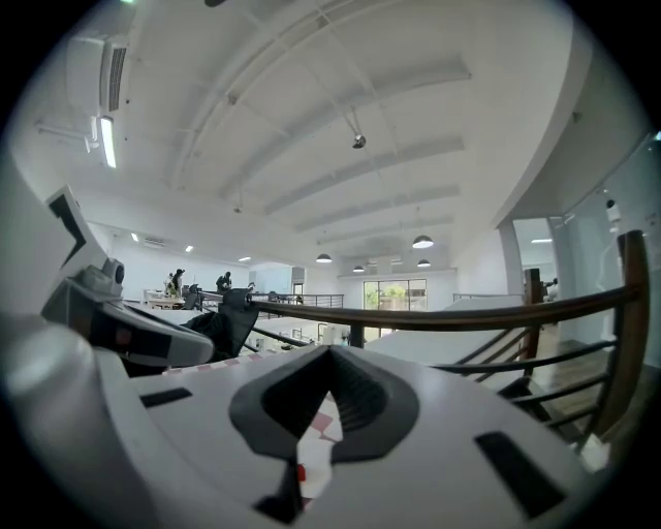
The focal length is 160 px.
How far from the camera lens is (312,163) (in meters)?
2.96

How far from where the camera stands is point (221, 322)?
96.3 cm

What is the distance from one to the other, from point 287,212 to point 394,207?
3.21 m

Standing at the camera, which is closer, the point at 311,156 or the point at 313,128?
the point at 313,128

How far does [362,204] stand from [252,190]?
3.08 m

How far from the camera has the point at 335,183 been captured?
338.8 centimetres

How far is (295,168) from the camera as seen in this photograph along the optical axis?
3.08 metres

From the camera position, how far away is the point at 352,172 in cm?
314.6

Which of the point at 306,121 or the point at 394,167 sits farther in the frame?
the point at 394,167

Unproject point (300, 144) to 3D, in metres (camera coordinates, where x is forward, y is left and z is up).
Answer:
(2.198, 0.542, 2.040)

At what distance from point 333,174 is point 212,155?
2579 millimetres

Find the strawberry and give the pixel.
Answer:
(301,472)

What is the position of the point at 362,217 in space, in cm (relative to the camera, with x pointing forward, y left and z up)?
(474.9, -93.1, 152.8)

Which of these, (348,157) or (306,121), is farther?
(348,157)

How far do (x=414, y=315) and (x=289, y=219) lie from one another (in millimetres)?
5340

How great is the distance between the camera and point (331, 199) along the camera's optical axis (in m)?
4.18

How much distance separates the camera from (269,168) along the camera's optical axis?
2964mm

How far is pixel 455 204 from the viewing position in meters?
3.54
